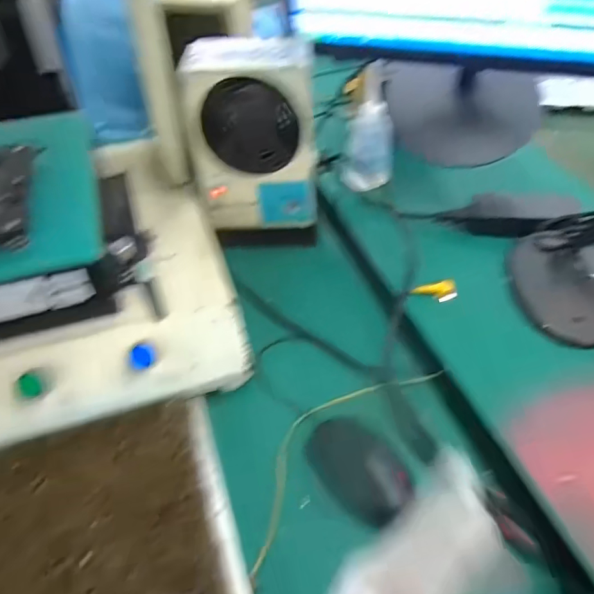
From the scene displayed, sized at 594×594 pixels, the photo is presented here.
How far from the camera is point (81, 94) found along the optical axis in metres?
1.179

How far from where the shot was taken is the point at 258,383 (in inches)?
20.03

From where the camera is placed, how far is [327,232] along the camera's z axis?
2.261 ft

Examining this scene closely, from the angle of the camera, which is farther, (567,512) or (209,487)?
(567,512)

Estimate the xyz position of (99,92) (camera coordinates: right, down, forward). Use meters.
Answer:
(-0.488, -0.505, 1.201)

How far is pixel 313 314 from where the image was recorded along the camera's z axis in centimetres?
57.7

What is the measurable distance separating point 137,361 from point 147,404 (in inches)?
1.84

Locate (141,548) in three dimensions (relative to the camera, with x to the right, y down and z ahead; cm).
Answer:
(-12.2, 19.8, 38.3)

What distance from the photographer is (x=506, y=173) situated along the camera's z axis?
0.630 meters

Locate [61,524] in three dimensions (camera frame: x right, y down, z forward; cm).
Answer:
(-19.1, 18.4, 39.3)

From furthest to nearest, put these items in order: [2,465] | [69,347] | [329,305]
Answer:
[329,305]
[69,347]
[2,465]

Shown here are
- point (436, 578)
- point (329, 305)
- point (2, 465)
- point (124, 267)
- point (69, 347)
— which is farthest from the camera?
point (329, 305)

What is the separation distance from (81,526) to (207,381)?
0.161 metres

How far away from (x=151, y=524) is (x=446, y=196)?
53.3 centimetres

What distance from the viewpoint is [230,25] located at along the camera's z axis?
0.710 meters

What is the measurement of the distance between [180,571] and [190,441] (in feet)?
0.366

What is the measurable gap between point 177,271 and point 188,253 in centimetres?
3.3

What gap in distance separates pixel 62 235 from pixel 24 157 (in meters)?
0.132

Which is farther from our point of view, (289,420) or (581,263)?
(581,263)

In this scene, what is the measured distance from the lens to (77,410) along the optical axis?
0.462 meters

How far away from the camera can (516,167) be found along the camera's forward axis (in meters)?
0.624

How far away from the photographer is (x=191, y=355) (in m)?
0.484

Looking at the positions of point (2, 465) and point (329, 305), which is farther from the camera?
point (329, 305)
